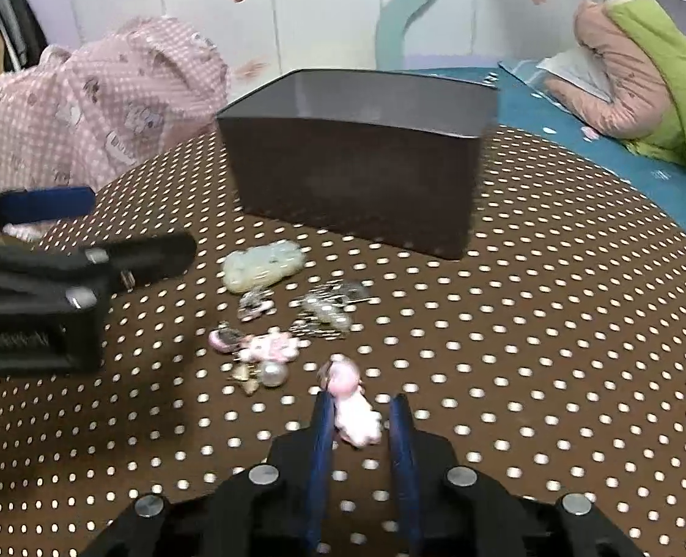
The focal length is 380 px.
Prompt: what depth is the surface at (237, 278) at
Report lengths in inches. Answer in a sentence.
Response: From where the picture was taken, the surface at (237, 278) is about 7.2 in away.

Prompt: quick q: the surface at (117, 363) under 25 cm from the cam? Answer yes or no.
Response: Yes

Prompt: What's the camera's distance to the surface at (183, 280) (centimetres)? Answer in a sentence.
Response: From where the picture was taken, the surface at (183, 280) is about 19.6 cm away.

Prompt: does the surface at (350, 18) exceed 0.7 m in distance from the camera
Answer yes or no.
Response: Yes

